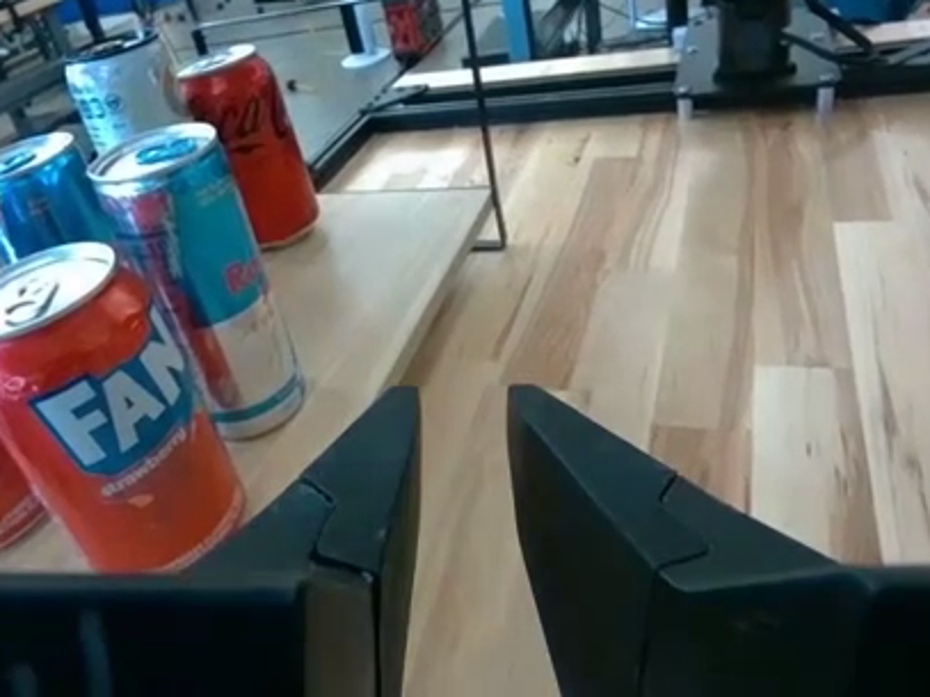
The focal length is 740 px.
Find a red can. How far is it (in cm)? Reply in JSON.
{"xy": [229, 83], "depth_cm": 44.1}
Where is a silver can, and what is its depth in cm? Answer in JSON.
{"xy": [117, 69], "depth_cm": 36.9}
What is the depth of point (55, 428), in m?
0.224
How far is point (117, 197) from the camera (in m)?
0.279
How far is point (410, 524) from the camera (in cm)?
8.0
